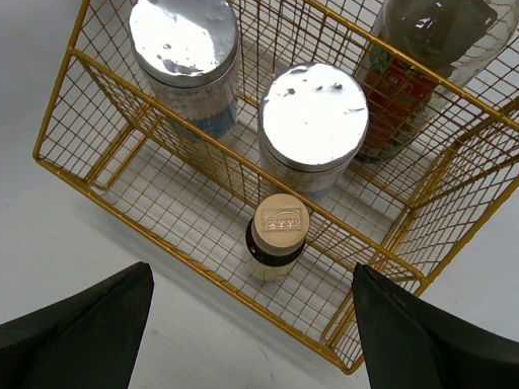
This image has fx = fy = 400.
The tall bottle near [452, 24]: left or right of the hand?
right

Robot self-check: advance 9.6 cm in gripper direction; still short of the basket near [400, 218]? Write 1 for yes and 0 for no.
1

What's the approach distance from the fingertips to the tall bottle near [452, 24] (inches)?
4.2 in

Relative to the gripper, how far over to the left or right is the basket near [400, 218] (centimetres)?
13.0 cm to the right

